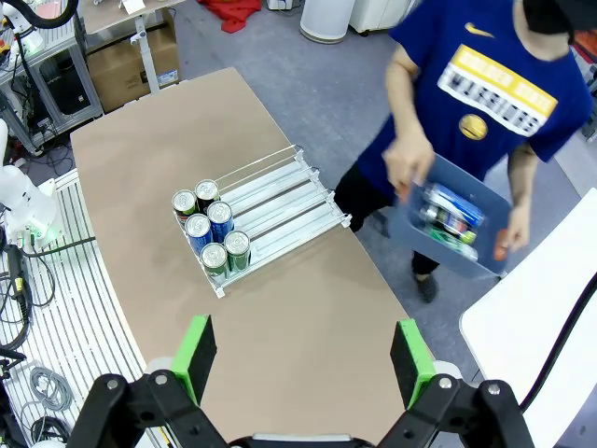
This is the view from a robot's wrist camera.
Q: Ignore everything else; how wide is the green can located at 237,243? No need to be exact. Use a full sentence.
A: The breadth of the green can located at 237,243 is about 4 cm.
Q: Distance of the green can located at 237,243 from the lens? No need to be exact. Use a full sentence.
A: Relative to the camera, the green can located at 237,243 sits at a depth of 66 cm.
